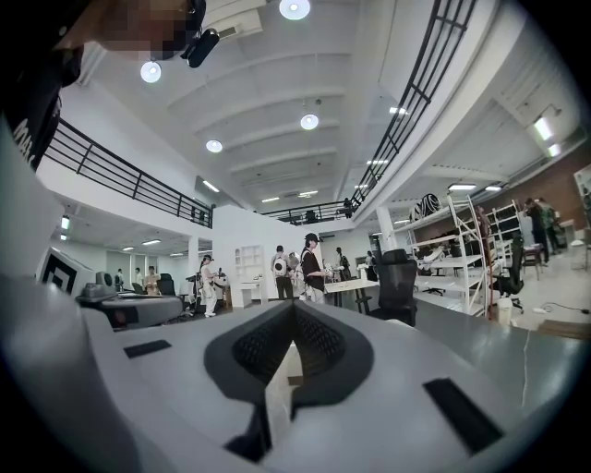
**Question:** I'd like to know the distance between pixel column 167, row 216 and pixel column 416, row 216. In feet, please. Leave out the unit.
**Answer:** 19.1

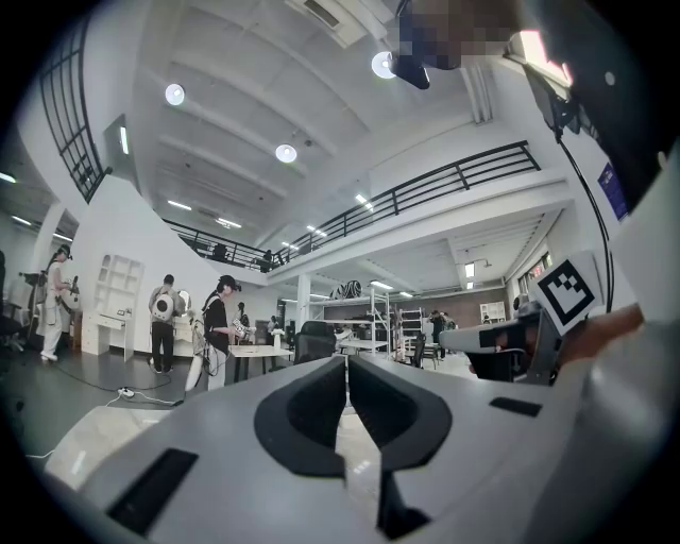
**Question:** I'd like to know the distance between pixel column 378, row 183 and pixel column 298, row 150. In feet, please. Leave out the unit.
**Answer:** 8.7

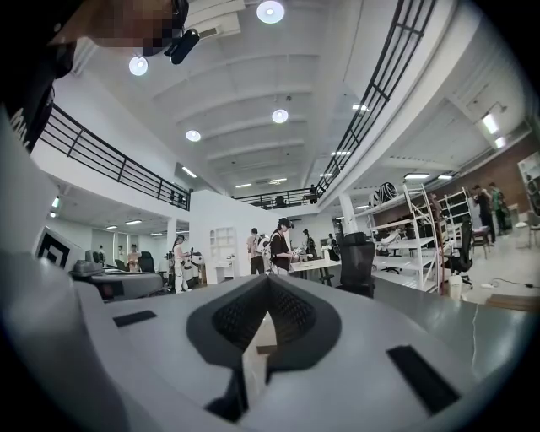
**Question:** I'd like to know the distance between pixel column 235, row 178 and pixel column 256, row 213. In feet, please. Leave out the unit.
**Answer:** 14.7

